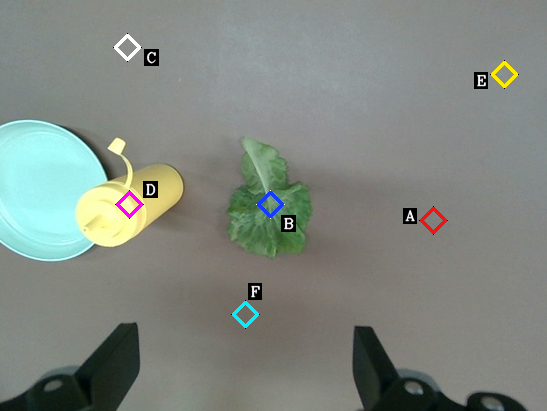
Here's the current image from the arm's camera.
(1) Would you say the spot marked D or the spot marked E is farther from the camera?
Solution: That's the spot marked E.
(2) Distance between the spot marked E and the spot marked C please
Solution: Around 48.6 cm, point to point.
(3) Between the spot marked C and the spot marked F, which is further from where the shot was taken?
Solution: The spot marked F, I'd say.
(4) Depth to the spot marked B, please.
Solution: About 49.7 cm.
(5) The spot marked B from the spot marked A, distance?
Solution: It's about 22.9 cm.
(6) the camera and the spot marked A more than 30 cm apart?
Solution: Yes.
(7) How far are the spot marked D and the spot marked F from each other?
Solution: Roughly 28.1 cm in a straight line.
